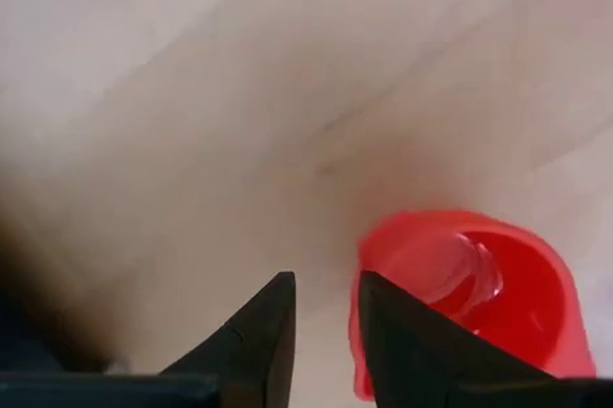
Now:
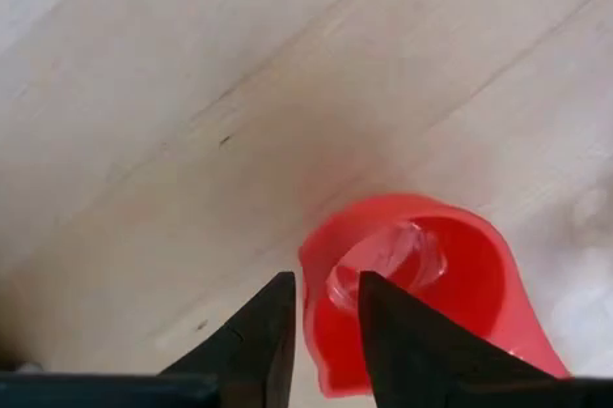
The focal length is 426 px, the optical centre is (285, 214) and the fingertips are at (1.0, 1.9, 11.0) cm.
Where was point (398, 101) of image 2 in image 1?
[499, 145]
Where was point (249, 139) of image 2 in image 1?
[347, 168]
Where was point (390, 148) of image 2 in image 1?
[484, 190]
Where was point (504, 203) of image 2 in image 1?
[602, 253]
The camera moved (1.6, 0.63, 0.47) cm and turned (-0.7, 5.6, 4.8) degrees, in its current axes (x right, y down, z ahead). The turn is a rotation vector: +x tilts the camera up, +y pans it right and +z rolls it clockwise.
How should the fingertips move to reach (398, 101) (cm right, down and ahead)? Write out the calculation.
In image 1: (499, 145)
Lens distortion: small
With the camera's turn undone = (499, 145) rotated by (0.7, -5.6, -4.8) degrees = (443, 127)
Shift in x = 443 - 398 = 45 px
Pixels from centre = 443 - 285 = 158 px
Depth = (focal length * move right - pixels from centre * move ahead) / shift = (426 * 1.6 - 158 * 0.47) / 45 = (681.6 - 74.26) / 45 = 607.34 / 45 = 13.5 cm
Right of the camera = (x - centre x) * depth / focal length = (398 - 285) * 13.5 / 426 = 3.6 cm
Down from the camera = (y - centre y) * depth / focal length = (101 - 214) * 13.5 / 426 = -3.6 cm
From the fingertips = (right, down, depth) - fingertips = (3.6, -3.6, 13.5) - (1.0, 1.9, 11.0) = (2.6, -5.5, 2.5) cm
Would closing now pinch that exact spot? no
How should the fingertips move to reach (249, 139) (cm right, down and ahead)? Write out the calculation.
In image 1: (347, 168)
Lens distortion: small
With the camera's turn undone = (347, 168) rotated by (0.7, -5.6, -4.8) degrees = (301, 160)
Shift in x = 301 - 249 = 52 px
Pixels from centre = 301 - 285 = 16 px
Depth = (focal length * move right - pixels from centre * move ahead) / shift = (426 * 1.6 - 16 * 0.47) / 52 = (681.6 - 7.52) / 52 = 674.08 / 52 = 13.0 cm
Right of the camera = (x - centre x) * depth / focal length = (249 - 285) * 13.0 / 426 = -1.1 cm
Down from the camera = (y - centre y) * depth / focal length = (139 - 214) * 13.0 / 426 = -2.3 cm
From the fingertips = (right, down, depth) - fingertips = (-1.1, -2.3, 13.0) - (1.0, 1.9, 11.0) = (-2.1, -4.2, 2.0) cm
Would closing now pinch that exact spot? no
